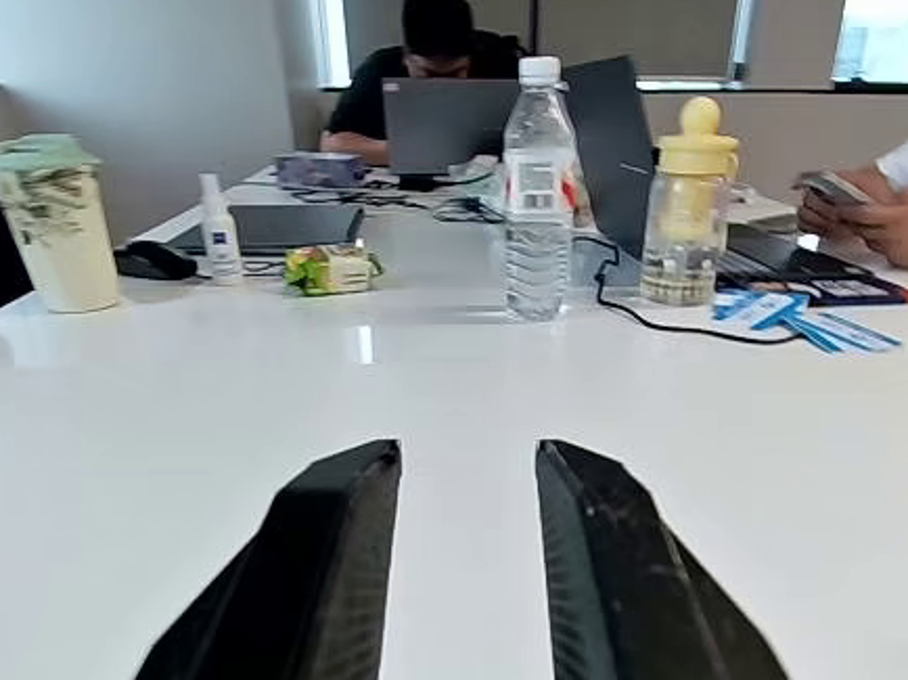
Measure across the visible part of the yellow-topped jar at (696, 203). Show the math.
True size ≈ 7.1 cm
Edge pixels: (652, 197), (722, 207)
Size in the image = √((722 - 652)² + (207 - 197)²) = 71 px
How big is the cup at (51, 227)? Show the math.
True size ≈ 16.6 cm
Edge pixels: (35, 135), (66, 312)
Size in the image = √((66 - 35)² + (312 - 135)²) = 180 px
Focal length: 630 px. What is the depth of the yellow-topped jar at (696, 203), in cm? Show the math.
Distance = focal length × true size / size in the image = 630 × 7.1 / 71 = 63.0 cm
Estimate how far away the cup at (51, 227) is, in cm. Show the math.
Distance = focal length × true size / size in the image = 630 × 16.6 / 180 = 58.1 cm
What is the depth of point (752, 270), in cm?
77.6
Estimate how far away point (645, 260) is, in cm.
68.4
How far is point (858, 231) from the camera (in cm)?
82.9
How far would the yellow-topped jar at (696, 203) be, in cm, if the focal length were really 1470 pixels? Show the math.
Distance = focal length × true size / size in the image = 1470 × 7.1 / 71 = 147.0 cm
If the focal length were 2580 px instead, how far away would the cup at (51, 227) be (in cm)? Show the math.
Distance = focal length × true size / size in the image = 2580 × 16.6 / 180 = 237.9 cm
